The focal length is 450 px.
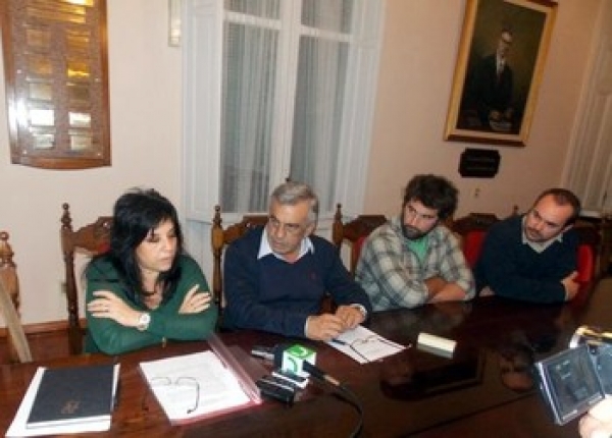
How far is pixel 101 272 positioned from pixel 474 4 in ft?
9.84

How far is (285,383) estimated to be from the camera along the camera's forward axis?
0.98 metres

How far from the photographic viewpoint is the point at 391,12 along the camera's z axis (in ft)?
9.39

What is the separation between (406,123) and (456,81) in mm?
489

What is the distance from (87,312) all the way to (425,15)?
111 inches

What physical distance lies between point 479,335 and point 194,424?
0.89 meters

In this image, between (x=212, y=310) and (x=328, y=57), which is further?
(x=328, y=57)

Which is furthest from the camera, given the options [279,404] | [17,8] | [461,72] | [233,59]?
[461,72]

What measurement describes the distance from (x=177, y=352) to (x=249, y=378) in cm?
22

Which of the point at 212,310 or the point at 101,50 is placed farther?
the point at 101,50

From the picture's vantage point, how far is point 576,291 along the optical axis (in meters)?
1.82

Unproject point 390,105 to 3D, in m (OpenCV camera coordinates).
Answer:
(0.58, -0.78, 3.05)

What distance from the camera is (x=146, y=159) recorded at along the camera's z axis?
95.5 inches

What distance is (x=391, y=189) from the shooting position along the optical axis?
3242 millimetres

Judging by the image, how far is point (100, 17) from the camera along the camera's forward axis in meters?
2.14

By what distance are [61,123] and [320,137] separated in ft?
4.75

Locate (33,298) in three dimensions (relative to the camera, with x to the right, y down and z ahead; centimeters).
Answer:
(-145, 43, 238)

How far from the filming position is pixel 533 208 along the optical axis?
1.89 meters

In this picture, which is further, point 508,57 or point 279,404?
point 508,57

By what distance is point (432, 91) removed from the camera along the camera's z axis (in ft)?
10.5

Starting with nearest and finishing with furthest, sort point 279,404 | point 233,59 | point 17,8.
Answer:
point 279,404, point 17,8, point 233,59

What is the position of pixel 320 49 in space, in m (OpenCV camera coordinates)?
(0.09, -1.02, 2.68)

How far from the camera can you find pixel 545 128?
3.94 metres
